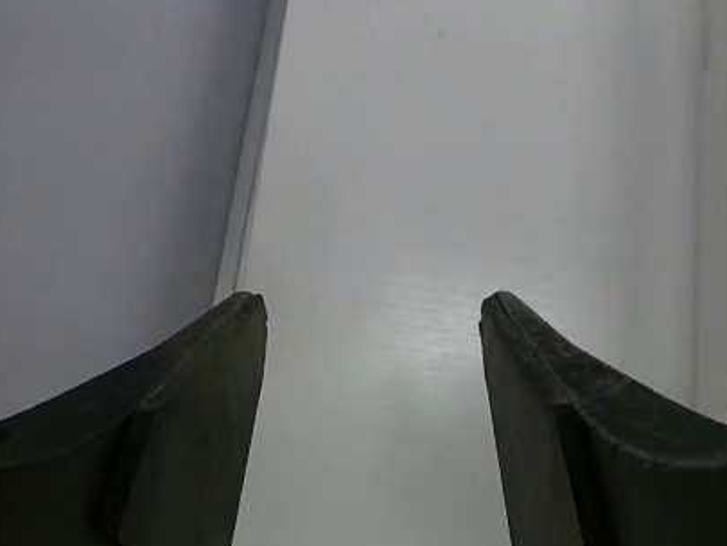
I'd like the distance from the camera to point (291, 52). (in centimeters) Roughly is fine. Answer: 34 centimeters
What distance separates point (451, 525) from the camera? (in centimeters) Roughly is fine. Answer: 29 centimeters
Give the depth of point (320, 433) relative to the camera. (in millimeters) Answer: 304 millimeters
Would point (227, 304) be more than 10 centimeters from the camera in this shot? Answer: yes
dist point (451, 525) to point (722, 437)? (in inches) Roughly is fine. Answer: 9 inches
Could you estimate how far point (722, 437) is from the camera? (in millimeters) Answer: 71 millimeters
